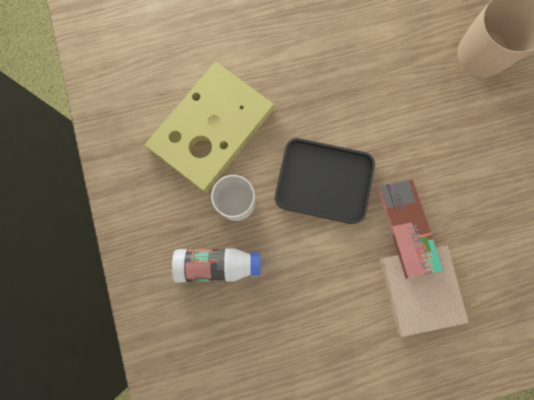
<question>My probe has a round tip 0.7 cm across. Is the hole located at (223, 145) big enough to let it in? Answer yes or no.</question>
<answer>yes</answer>
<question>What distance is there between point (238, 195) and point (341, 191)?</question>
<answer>14.7 cm</answer>
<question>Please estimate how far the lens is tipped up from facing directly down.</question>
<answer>9°</answer>
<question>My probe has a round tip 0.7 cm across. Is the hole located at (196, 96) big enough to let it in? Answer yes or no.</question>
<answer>yes</answer>
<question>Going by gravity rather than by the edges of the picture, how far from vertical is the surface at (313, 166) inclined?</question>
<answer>90°</answer>
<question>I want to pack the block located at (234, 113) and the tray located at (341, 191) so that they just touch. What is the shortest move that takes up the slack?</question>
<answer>4.9 cm</answer>
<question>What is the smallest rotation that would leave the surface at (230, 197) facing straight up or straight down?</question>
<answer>0°</answer>
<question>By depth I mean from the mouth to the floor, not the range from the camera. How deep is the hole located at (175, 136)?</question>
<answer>1.5 cm</answer>
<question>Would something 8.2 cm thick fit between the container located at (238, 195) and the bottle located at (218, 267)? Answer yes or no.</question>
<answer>no</answer>
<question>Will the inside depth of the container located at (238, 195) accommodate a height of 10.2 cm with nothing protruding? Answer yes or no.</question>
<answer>no</answer>
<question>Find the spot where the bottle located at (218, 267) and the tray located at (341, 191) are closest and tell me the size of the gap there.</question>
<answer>7.0 cm</answer>
